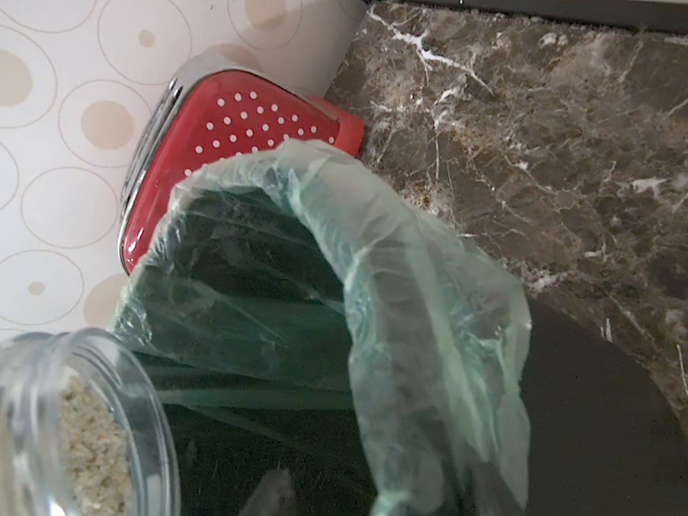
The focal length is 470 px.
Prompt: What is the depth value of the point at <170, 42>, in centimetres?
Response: Depth: 59.1 cm.

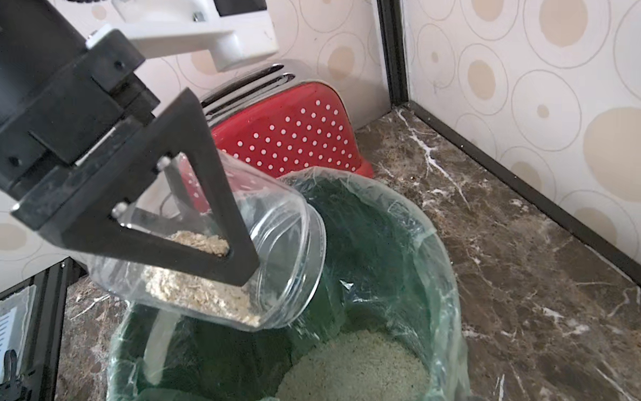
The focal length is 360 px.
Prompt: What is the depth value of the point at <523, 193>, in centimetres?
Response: Depth: 53.9 cm.

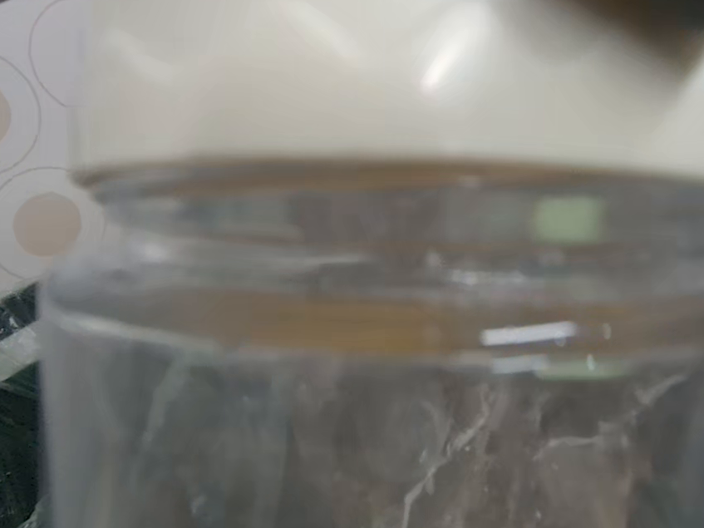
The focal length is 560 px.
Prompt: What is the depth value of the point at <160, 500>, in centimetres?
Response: Depth: 7.7 cm.

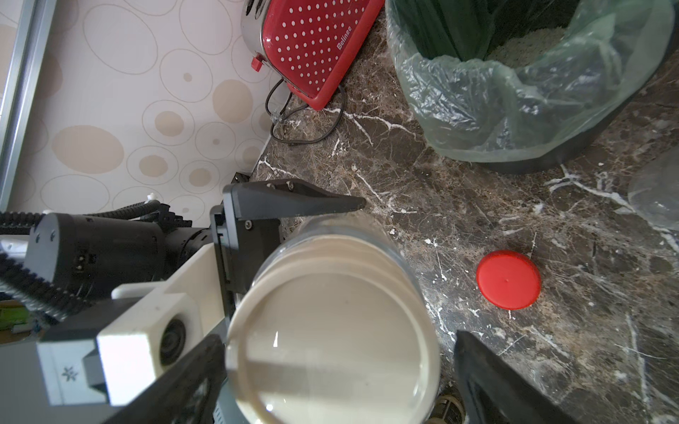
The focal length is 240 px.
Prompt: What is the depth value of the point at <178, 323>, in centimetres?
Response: Depth: 10.6 cm.

